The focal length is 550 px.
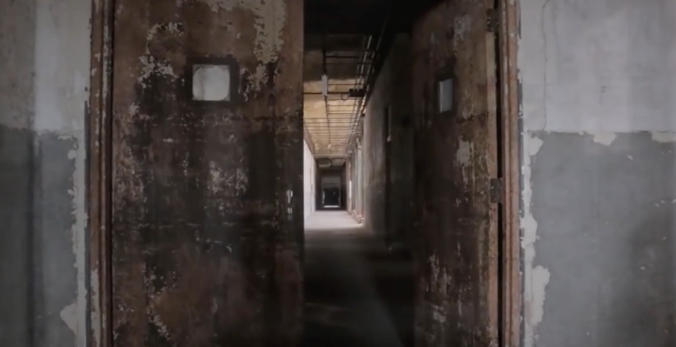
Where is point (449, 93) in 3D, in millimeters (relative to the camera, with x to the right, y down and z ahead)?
(657, -471, 3227)

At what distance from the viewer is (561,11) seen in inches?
114

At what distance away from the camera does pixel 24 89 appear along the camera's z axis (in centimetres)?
271

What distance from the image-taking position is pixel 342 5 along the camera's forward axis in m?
5.56

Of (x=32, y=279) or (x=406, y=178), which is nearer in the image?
(x=32, y=279)

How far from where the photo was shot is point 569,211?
2.86 metres

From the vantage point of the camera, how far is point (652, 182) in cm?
289

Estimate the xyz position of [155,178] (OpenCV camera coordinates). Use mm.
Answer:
(-993, 28, 2971)

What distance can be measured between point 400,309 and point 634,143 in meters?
2.77

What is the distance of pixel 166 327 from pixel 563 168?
2281mm

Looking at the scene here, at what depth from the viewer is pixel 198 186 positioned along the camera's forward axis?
2998mm

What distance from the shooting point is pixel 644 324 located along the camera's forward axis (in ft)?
9.37

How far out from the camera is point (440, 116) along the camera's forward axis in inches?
128

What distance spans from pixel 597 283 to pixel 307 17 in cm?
403

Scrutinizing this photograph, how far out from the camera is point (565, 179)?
2857 mm

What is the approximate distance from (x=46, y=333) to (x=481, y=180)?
238 centimetres

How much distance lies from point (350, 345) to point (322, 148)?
1740 centimetres

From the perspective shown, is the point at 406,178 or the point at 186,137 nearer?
the point at 186,137

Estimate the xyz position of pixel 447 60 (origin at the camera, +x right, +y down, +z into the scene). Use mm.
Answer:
(646, -669, 3221)

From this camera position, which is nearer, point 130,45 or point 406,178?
point 130,45

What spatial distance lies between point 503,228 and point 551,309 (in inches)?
19.1
